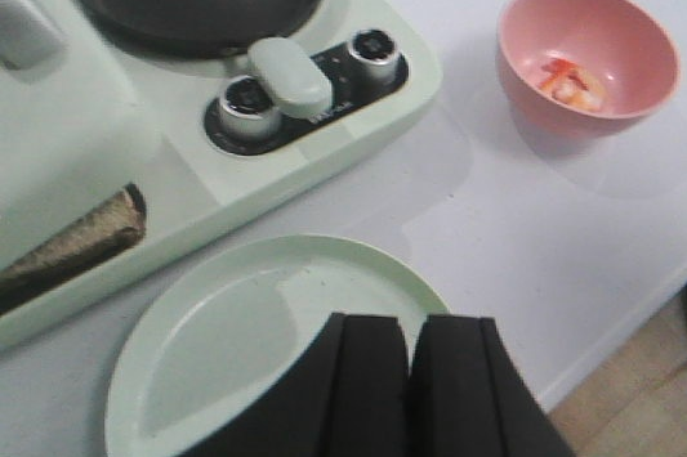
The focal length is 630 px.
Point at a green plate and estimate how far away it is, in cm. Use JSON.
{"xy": [230, 326], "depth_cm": 35.3}
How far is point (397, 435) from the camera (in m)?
0.08
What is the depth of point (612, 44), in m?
0.50
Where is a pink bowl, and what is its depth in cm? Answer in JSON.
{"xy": [580, 23], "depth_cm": 50.0}
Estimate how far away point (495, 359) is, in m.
0.10
